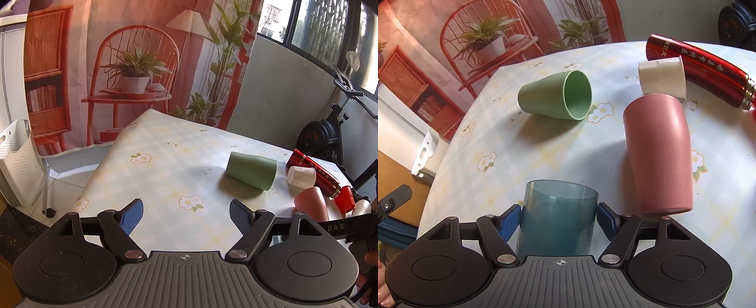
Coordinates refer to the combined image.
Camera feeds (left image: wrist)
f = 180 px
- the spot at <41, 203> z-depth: 0.65 meters.
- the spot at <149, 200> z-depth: 0.29 meters.
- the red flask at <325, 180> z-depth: 0.39 meters.
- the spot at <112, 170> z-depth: 0.32 meters.
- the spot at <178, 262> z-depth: 0.06 meters.
